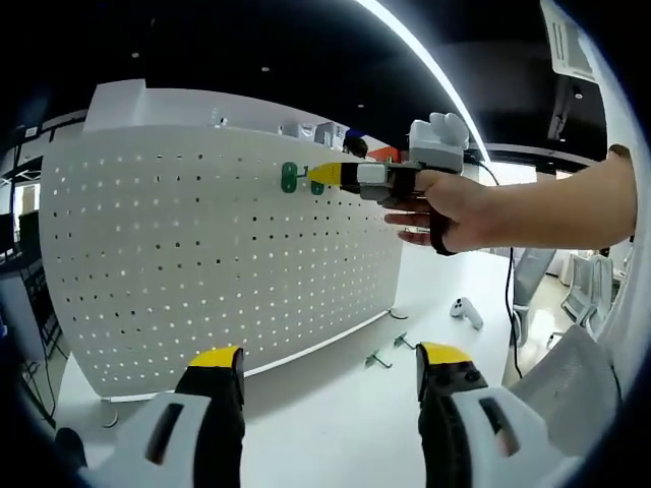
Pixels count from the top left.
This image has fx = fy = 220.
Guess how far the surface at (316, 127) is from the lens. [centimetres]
271.4 cm
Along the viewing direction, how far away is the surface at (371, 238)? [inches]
17.6 in
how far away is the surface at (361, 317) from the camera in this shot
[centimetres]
48.4 cm
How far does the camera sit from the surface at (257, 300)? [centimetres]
29.7 cm
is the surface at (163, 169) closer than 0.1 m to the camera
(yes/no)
no
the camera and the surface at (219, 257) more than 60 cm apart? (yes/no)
no
